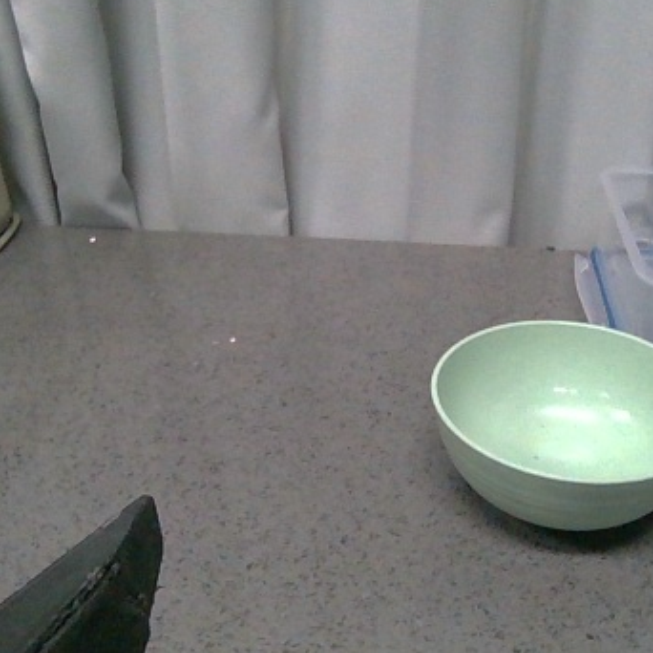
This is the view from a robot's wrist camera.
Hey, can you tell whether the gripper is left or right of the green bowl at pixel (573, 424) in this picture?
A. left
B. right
A
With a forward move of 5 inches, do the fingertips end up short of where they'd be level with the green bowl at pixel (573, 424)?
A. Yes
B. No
A
